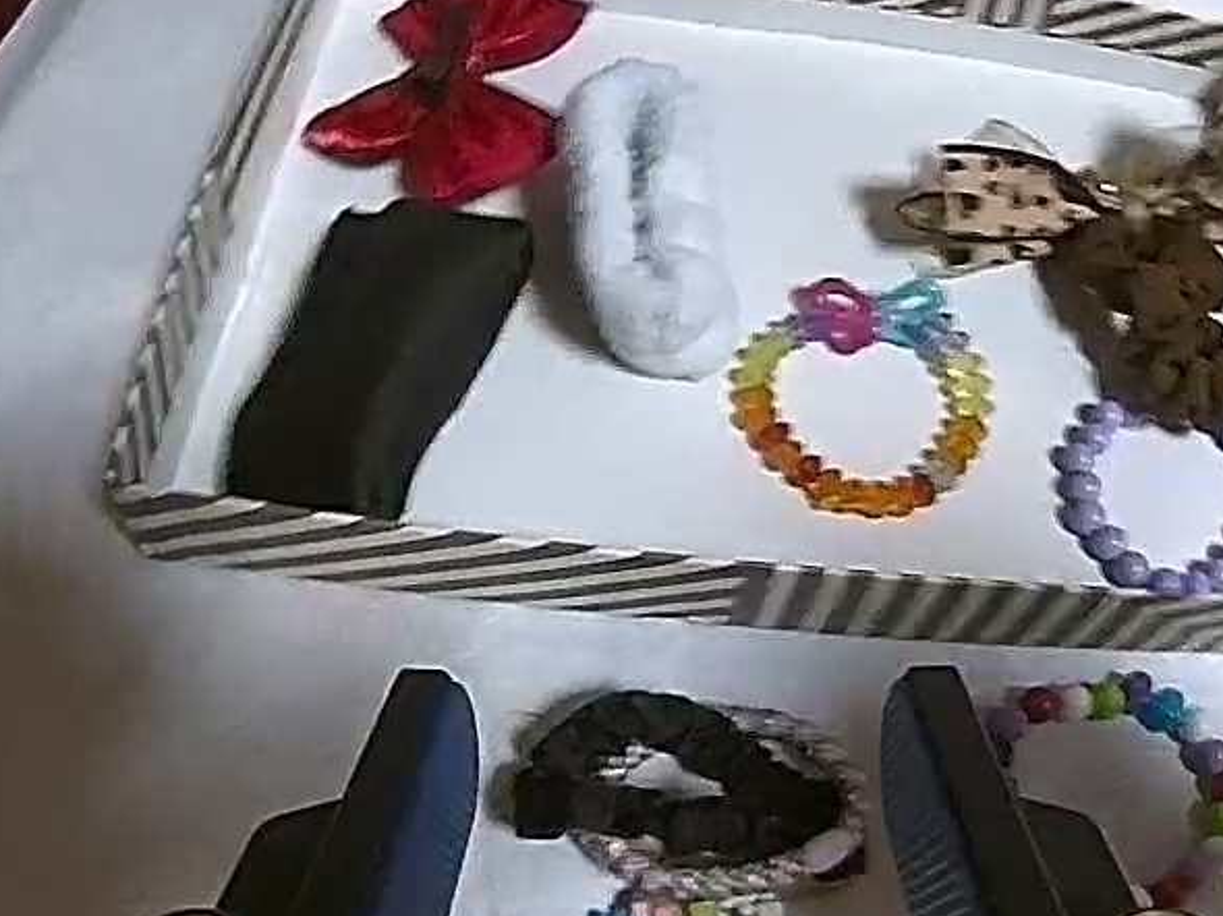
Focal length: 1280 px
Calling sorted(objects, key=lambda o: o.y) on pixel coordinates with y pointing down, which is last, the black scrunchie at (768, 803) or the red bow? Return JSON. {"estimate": "the black scrunchie"}
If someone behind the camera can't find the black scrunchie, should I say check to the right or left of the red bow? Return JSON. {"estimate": "right"}
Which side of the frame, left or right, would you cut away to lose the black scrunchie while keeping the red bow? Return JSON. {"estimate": "right"}
